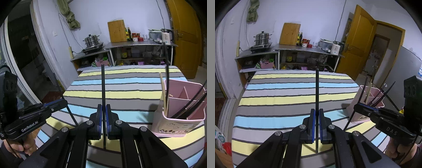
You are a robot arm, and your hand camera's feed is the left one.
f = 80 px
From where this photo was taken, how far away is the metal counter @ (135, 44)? 93.0 cm
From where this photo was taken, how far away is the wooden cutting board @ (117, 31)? 118.2 cm
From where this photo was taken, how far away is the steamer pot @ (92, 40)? 118.0 cm
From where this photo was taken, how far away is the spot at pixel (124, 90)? 35.9 cm
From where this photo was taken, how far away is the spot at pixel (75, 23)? 117.9 cm
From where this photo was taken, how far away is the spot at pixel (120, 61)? 151.0 cm
